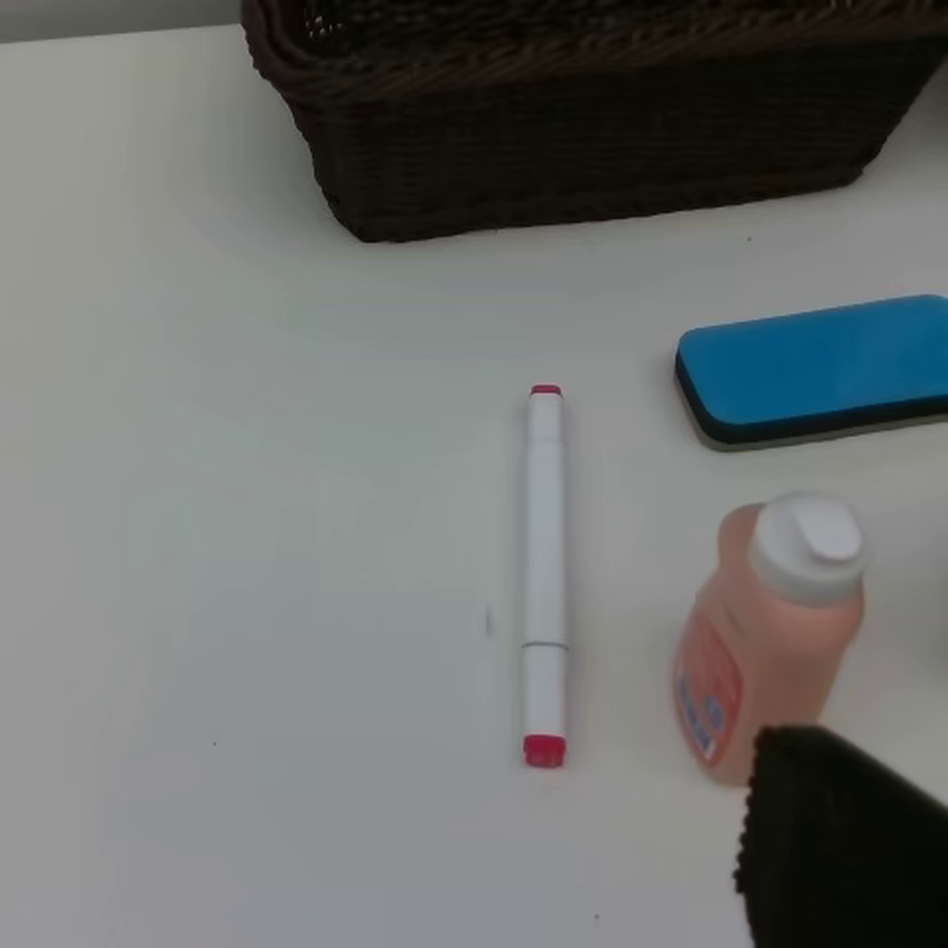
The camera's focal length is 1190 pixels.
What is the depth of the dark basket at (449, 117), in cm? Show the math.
Physical size ≈ 24.9 cm
Opposite edges: (295, 120), (899, 120)
Apparent size = 899 − 295 = 604 px
Depth = focal length × physical size / apparent size = 1190 × 24.9 / 604 = 49.1 cm
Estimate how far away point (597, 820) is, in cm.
36.5
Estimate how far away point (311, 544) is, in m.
0.434
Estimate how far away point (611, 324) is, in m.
0.494
